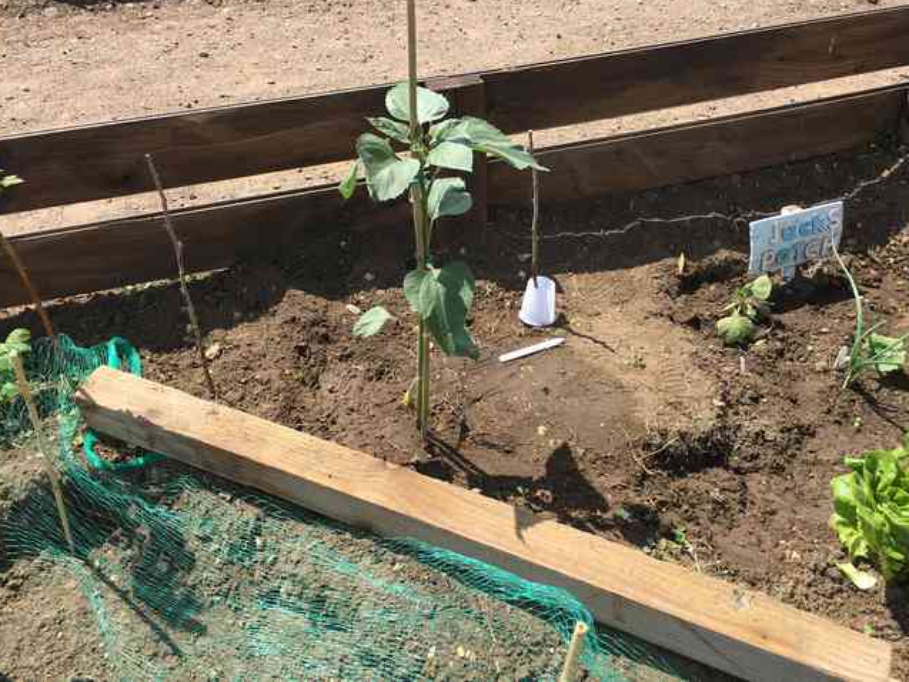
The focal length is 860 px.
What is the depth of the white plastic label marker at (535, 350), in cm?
297.3
